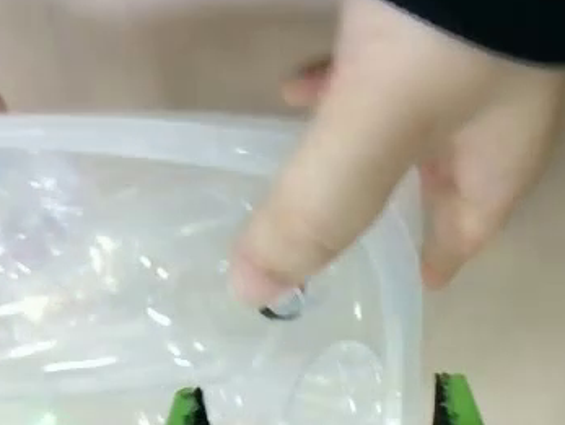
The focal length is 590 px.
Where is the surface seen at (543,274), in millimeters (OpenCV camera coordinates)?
(141, 31, 299)

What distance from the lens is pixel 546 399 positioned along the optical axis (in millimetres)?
327

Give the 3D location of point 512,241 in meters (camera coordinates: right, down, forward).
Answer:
(0.122, 0.014, 0.299)

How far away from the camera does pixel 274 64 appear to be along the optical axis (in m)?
0.318

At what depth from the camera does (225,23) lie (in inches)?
12.54

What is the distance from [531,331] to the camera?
0.315 metres

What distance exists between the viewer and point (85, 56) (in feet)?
1.213

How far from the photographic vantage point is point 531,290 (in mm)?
305

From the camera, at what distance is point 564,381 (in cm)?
31.7

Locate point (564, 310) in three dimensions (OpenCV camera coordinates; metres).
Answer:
(0.157, 0.052, 0.301)

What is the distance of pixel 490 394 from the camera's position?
0.343m

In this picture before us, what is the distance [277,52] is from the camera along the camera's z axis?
0.313 m
